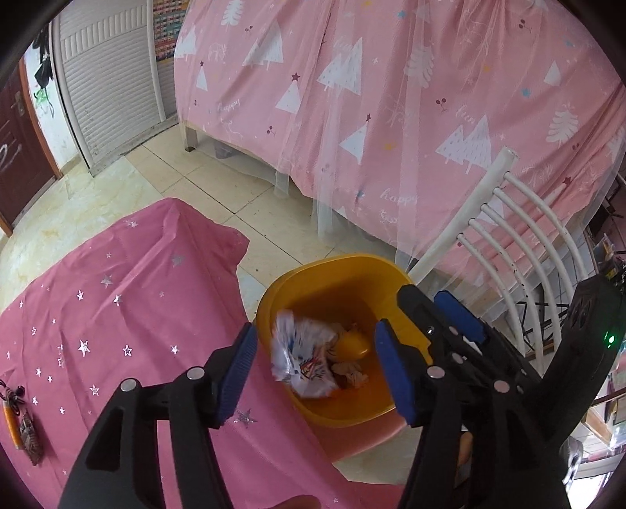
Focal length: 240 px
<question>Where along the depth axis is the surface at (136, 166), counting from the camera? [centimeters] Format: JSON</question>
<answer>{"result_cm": 128.1}</answer>
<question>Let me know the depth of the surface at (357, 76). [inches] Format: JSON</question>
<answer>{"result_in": 24.1}</answer>
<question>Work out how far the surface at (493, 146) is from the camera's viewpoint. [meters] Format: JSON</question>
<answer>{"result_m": 0.575}</answer>
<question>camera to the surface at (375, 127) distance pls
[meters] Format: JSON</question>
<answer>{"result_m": 0.690}</answer>
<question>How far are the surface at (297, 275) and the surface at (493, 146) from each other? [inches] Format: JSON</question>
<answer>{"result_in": 31.7}</answer>
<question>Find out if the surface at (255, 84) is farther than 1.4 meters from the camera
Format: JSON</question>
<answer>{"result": false}</answer>
